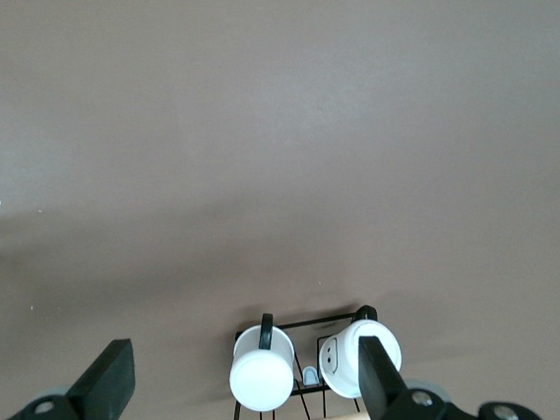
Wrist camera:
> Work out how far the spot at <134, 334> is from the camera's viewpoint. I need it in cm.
66.2 cm
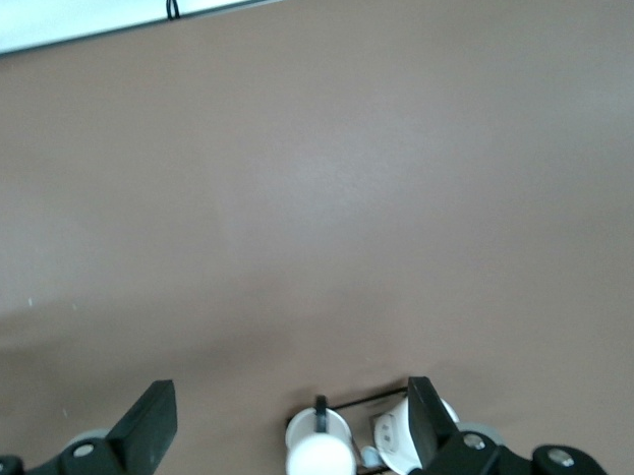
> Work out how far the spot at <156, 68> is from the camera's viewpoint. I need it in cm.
60.1 cm
